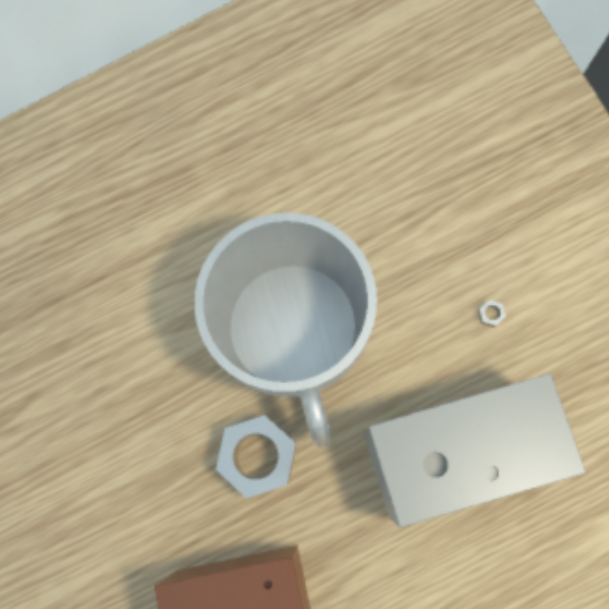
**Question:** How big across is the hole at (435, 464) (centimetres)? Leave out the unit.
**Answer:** 1.2

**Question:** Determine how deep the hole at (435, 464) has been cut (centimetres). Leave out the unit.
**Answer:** 0.7

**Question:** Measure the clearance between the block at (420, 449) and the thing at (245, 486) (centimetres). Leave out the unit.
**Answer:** 3.7

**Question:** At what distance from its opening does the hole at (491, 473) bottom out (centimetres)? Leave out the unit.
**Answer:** 0.3

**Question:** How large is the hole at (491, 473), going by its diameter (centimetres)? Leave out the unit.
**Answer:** 0.7

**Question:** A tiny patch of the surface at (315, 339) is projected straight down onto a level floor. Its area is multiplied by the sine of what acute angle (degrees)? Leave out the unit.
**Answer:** 90

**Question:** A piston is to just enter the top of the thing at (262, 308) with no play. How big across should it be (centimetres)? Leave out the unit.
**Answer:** 7.8

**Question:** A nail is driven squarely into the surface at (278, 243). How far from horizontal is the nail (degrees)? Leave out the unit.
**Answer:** 3

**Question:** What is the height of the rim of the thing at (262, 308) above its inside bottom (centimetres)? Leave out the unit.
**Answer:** 6.5

